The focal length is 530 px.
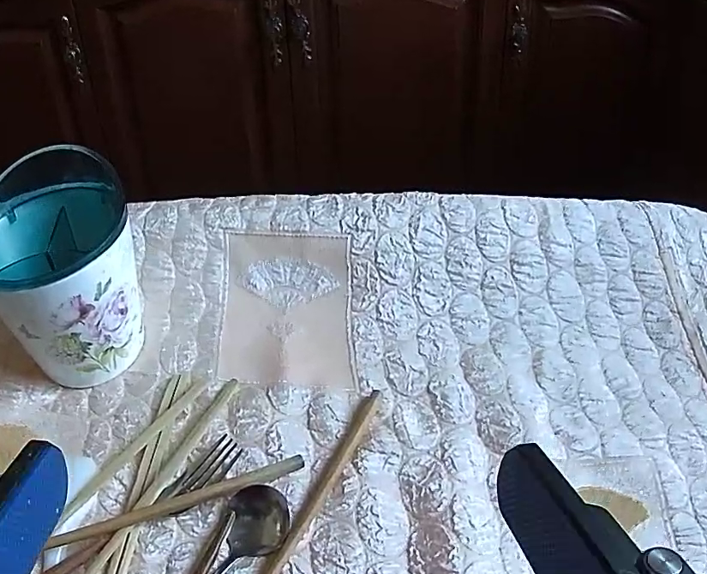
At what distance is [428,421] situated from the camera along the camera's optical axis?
0.34 m

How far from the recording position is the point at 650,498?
282mm

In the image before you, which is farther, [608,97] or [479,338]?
[608,97]

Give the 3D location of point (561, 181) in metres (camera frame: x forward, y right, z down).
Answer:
(1.069, 0.455, -0.226)

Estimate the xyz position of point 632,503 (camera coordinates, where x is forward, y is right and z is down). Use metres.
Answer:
(0.282, 0.181, 0.132)

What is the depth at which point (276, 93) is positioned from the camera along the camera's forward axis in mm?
946

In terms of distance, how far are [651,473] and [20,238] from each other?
475 mm

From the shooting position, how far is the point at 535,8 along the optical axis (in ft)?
2.74

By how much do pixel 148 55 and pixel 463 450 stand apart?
0.90 meters

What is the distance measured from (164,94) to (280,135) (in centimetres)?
24.3

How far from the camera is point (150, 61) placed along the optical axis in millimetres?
884

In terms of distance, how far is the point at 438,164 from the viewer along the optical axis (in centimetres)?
105.1

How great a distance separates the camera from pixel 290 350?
1.241 ft

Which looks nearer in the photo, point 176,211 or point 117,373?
point 117,373

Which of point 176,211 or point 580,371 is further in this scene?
point 176,211

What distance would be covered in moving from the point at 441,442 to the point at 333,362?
9.7 cm

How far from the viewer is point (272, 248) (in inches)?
16.60
